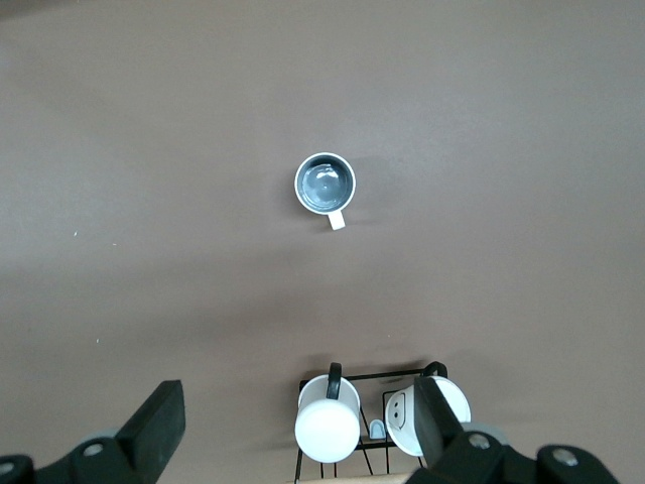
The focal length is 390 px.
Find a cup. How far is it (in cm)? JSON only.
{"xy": [326, 178], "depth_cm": 60.5}
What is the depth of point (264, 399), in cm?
67.1
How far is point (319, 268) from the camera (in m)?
0.637
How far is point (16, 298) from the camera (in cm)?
65.6
